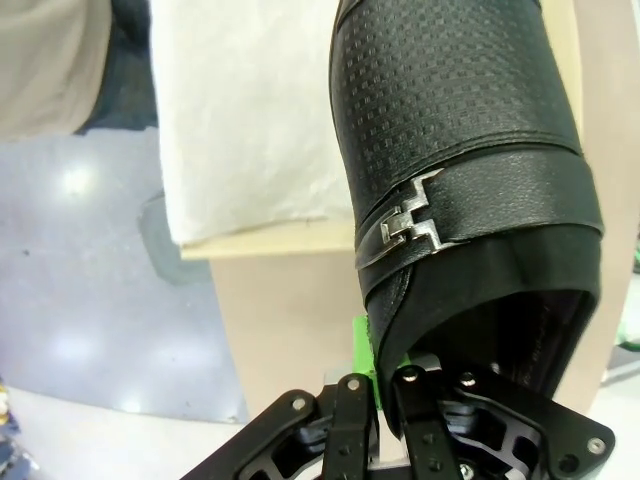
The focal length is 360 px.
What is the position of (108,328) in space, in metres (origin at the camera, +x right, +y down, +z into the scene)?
(-1.108, 0.360, 1.576)

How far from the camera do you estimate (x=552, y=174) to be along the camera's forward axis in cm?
8.3

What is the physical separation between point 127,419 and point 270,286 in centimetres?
197.6

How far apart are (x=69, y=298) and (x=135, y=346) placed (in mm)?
445

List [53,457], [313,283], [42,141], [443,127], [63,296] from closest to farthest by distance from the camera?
[443,127] < [313,283] < [42,141] < [63,296] < [53,457]

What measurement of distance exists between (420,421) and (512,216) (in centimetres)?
6.0

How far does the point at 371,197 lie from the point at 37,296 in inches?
86.17

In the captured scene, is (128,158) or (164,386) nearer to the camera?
(128,158)

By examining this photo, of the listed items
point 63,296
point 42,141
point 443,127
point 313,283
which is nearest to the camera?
point 443,127

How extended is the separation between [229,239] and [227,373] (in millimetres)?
1447

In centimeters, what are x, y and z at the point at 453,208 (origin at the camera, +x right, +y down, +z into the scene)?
(3.3, -1.3, 8.9)

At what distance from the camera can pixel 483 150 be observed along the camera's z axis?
0.088m

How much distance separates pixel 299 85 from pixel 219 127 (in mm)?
78

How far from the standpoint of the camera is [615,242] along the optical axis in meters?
0.379

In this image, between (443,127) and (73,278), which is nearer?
(443,127)

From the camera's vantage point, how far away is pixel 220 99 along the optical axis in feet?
0.917

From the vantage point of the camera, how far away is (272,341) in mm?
462

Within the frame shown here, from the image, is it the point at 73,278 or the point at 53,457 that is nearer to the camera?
the point at 73,278

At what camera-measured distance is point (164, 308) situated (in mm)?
1496

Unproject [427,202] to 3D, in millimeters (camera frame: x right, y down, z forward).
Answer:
(27, -15, 93)

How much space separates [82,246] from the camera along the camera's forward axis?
1.417 meters

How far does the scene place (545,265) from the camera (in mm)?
83

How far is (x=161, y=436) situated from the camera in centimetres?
178.5
